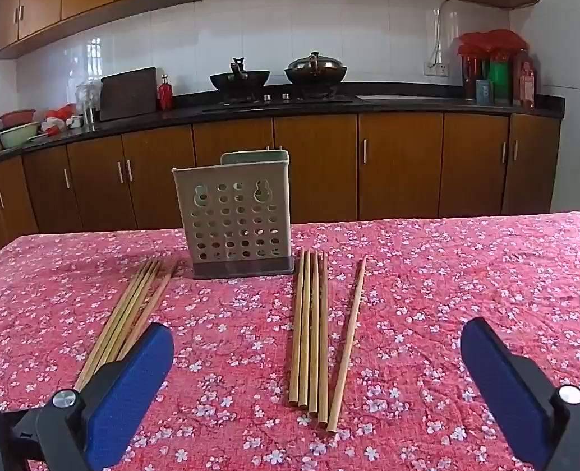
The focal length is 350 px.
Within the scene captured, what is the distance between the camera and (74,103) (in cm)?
193.9

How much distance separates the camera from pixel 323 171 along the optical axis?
1552mm

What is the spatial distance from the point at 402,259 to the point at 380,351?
18.0cm

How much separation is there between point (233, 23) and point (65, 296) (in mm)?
1919

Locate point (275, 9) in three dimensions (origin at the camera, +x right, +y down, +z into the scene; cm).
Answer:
(-11.2, -131.9, 172.4)

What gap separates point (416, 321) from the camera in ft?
1.044

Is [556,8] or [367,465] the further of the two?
[556,8]

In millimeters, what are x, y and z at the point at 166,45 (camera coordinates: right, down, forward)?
(-790, -1160, 1819)

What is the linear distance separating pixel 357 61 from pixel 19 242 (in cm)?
190.5

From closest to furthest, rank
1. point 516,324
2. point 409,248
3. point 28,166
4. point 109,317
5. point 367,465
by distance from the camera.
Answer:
point 367,465 → point 516,324 → point 109,317 → point 409,248 → point 28,166

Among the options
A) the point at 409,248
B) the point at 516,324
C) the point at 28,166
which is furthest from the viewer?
the point at 28,166

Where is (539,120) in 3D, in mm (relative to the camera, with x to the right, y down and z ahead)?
(1277, -592, 1376)

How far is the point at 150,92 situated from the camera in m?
1.871

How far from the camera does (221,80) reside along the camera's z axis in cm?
156.5

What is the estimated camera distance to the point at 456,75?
1.831m

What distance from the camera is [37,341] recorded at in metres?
0.298

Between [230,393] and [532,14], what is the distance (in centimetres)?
236.0

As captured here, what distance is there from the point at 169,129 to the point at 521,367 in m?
1.625

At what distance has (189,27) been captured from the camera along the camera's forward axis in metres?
1.773

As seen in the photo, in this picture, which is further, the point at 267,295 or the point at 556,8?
the point at 556,8

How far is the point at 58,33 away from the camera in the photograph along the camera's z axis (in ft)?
5.268

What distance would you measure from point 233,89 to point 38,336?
1.530 metres

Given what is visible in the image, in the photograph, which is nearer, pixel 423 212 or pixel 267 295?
pixel 267 295
